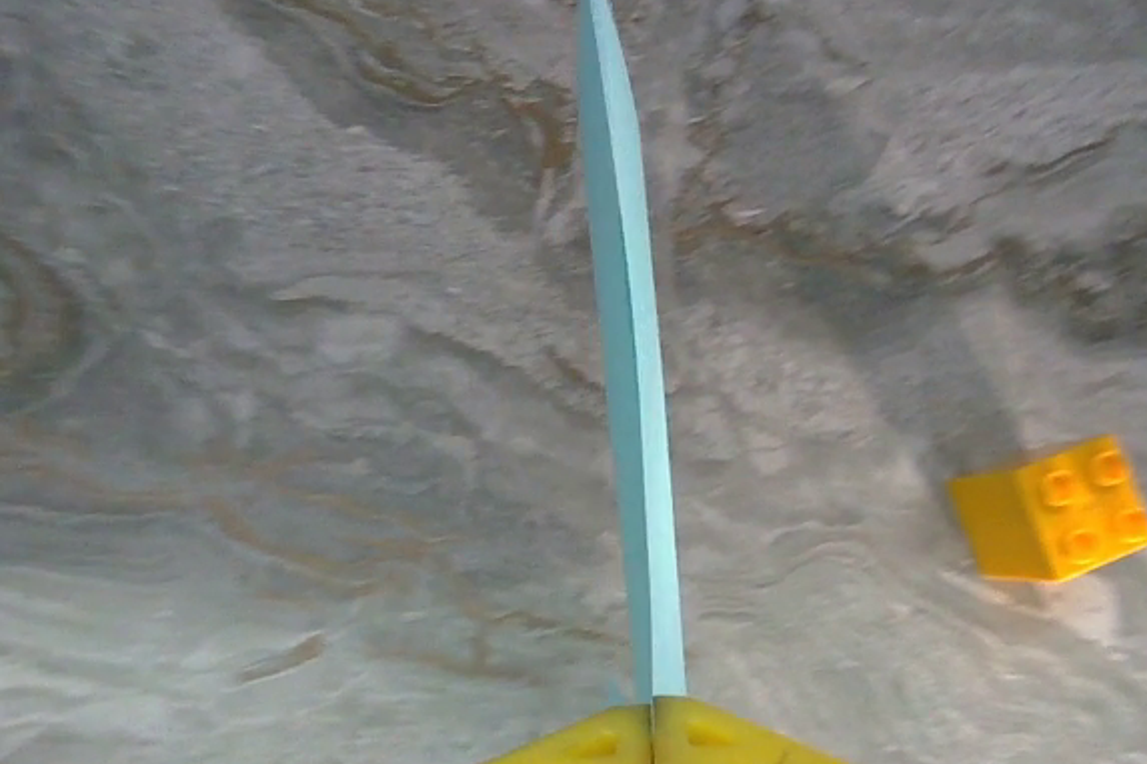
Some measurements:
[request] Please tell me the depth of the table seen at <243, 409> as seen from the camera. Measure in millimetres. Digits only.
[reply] 221
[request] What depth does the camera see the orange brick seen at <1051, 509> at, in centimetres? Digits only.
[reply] 20.6
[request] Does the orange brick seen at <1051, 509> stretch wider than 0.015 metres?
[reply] yes
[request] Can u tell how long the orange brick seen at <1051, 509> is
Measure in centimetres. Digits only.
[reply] 4.8
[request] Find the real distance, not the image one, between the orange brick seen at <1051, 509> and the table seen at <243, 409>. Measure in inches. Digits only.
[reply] 8.8
